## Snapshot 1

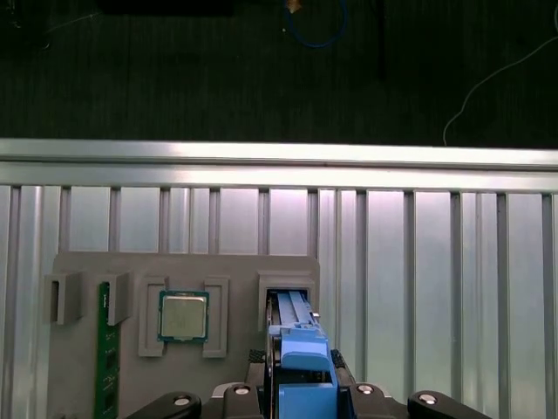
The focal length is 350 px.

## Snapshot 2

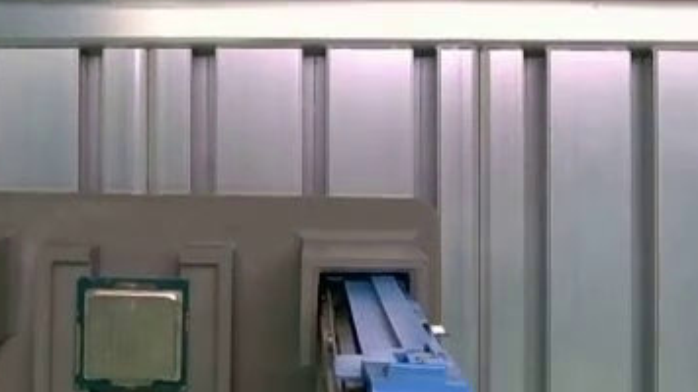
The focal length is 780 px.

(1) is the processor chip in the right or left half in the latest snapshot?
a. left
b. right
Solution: a
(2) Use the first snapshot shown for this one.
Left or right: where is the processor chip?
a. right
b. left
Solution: b
